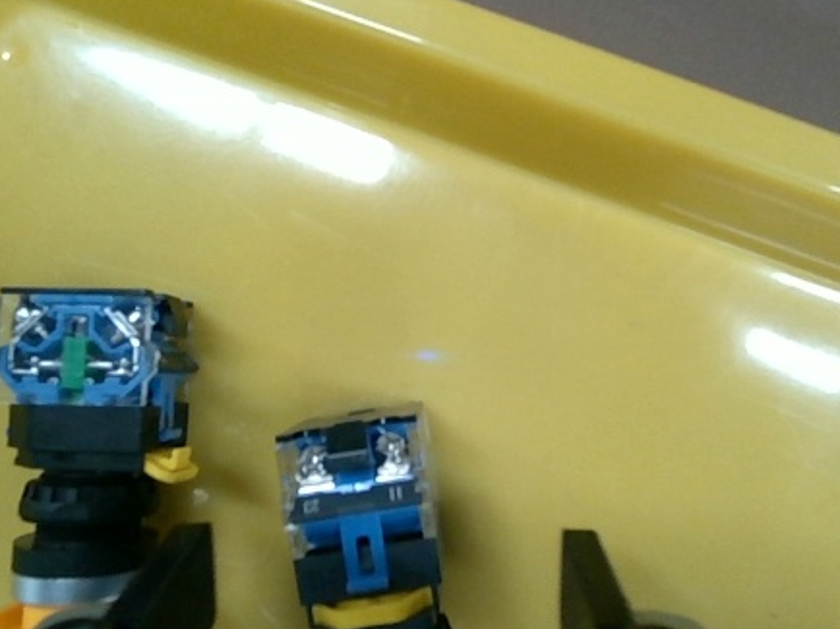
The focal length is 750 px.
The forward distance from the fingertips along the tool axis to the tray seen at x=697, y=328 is 1.0 inches.
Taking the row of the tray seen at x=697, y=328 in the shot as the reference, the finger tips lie below it.
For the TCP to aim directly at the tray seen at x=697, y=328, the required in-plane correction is 2.9 inches right and 1.9 inches up.
